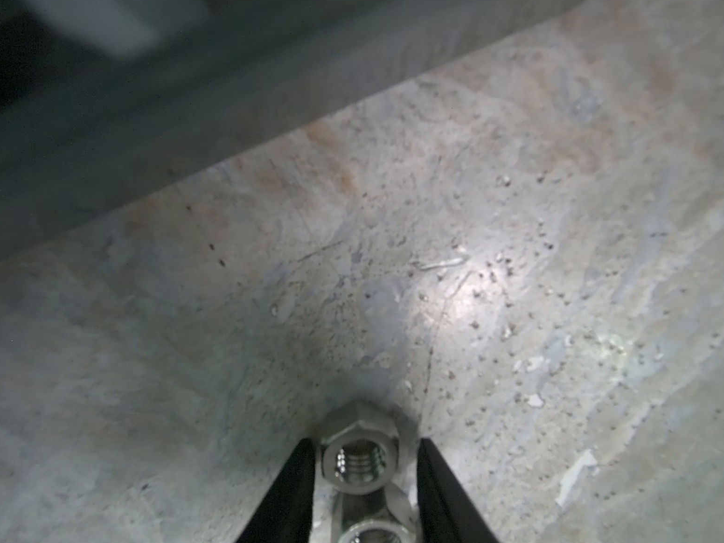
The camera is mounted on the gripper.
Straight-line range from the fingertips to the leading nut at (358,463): 0.3 cm.
